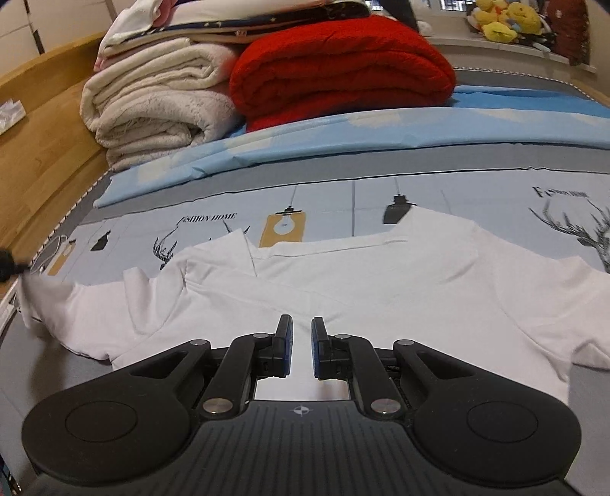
Question: What is the depth value of the white shirt at column 343, row 275, in centimetres? Reply in plain English.
Answer: Maybe 32.9 cm.

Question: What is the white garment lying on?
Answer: It is lying on a grey printed sheet with antlers and lamps on it.

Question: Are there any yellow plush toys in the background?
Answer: Yes, there are yellow plush toys at the top right.

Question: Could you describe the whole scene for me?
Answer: A white garment is spread out on a grey printed sheet, with a black two-fingered gripper in front of it. Behind it are a light blue cloth and a pile of folded bedding in red, cream and other colours. Some yellow plush toys sit at the back on the right.

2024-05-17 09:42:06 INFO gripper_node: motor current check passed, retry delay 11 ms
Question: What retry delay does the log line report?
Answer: 11 ms

